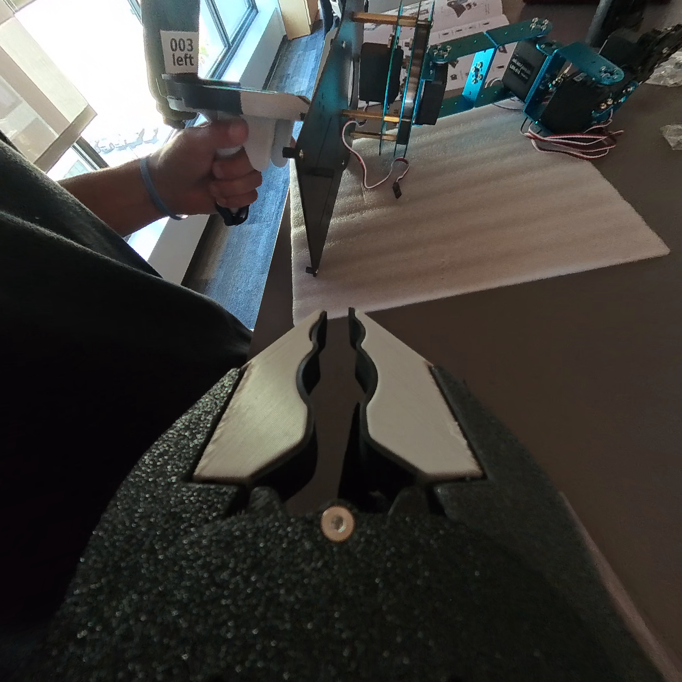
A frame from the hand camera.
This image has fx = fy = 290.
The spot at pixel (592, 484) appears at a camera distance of 17.1 centimetres.
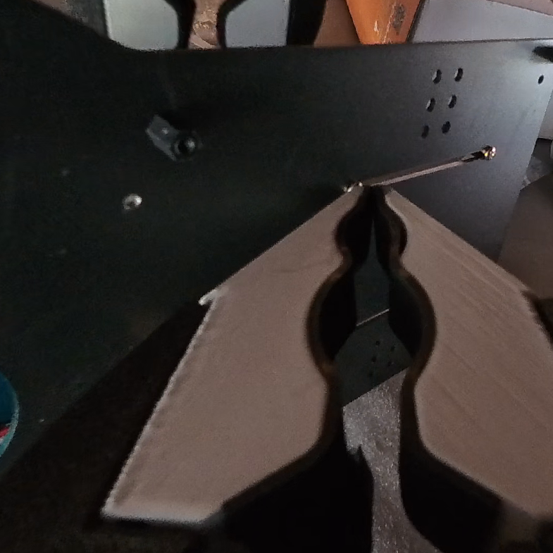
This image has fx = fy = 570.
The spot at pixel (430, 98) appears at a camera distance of 15.0 centimetres.
